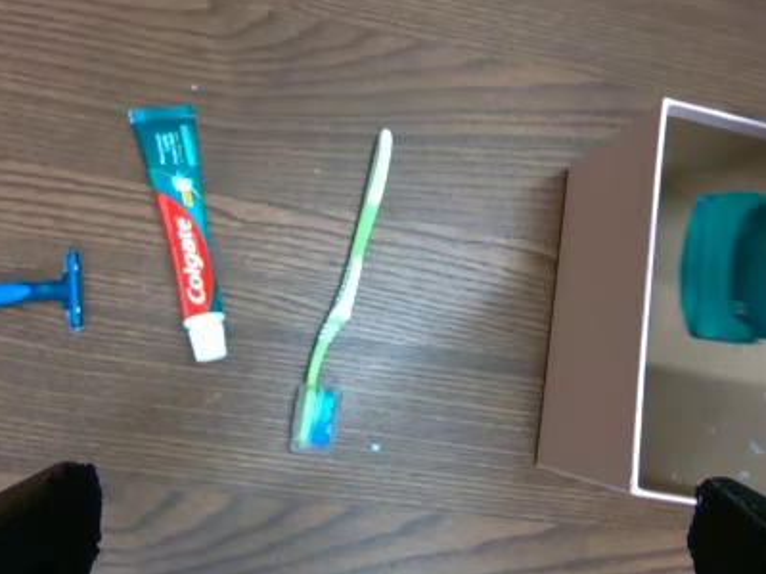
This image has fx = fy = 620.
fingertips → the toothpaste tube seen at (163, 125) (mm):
302
